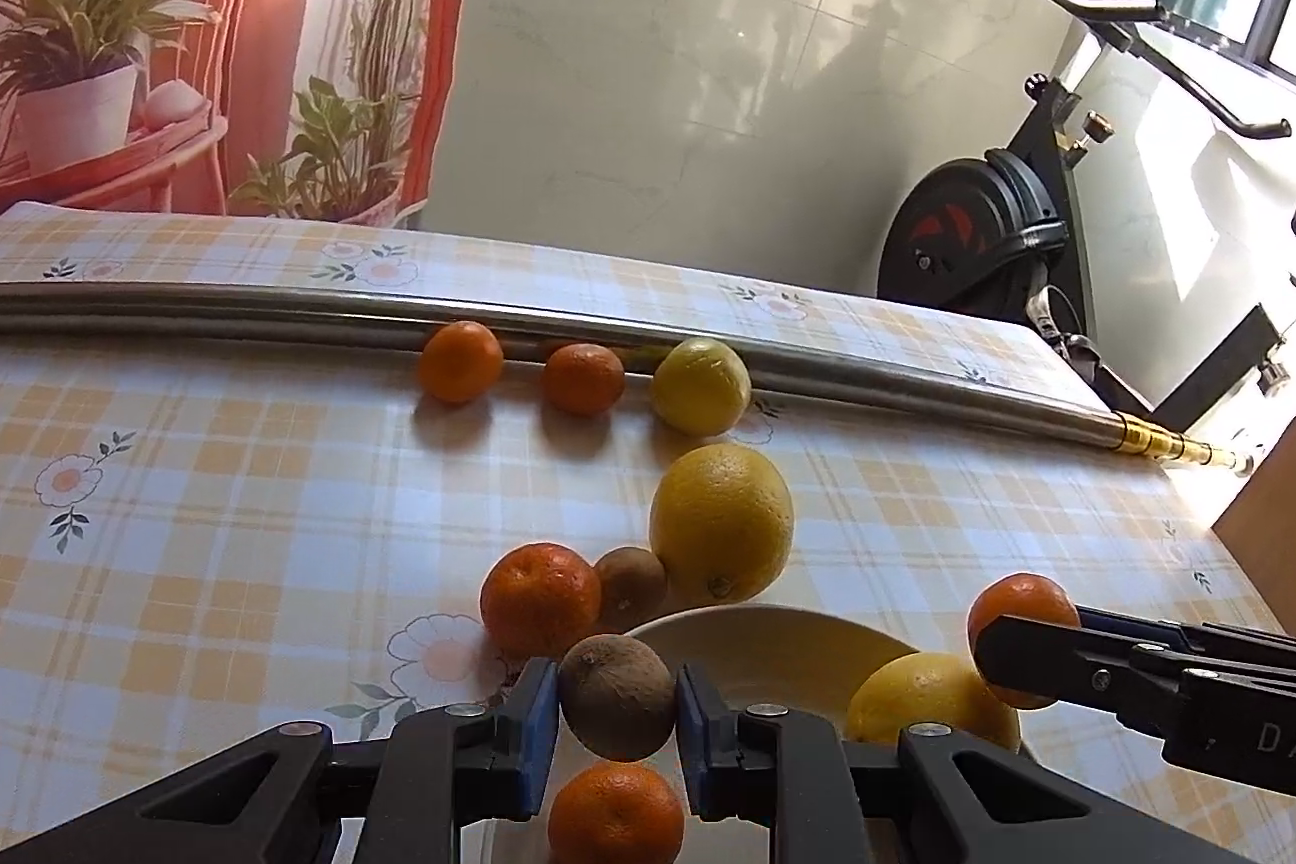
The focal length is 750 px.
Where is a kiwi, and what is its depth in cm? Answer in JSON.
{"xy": [617, 688], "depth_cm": 13.5}
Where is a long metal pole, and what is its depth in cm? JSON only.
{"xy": [245, 313], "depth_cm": 32.1}
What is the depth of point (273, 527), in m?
0.26
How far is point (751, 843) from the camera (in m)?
0.21
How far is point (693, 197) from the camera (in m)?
1.44
